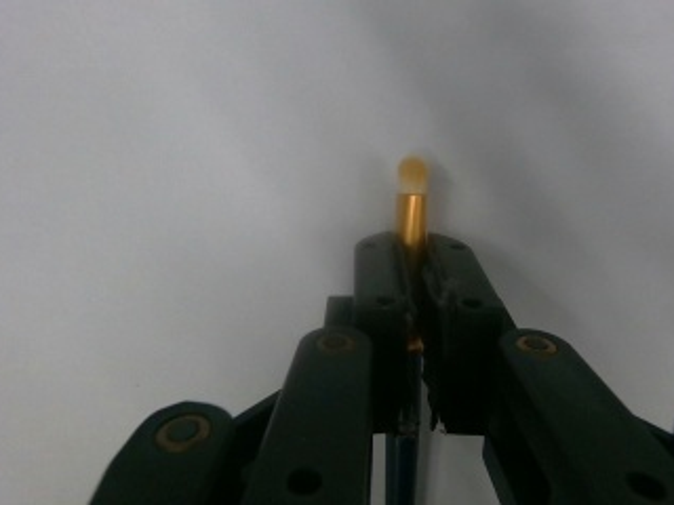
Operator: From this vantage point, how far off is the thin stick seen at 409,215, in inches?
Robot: 4.0
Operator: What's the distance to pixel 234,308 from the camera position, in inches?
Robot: 4.7
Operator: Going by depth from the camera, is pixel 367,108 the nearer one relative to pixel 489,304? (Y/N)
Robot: N
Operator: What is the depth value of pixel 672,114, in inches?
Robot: 4.4
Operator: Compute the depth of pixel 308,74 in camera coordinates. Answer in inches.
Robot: 4.4
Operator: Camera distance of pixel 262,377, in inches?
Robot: 4.8
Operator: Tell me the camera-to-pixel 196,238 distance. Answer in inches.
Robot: 4.7
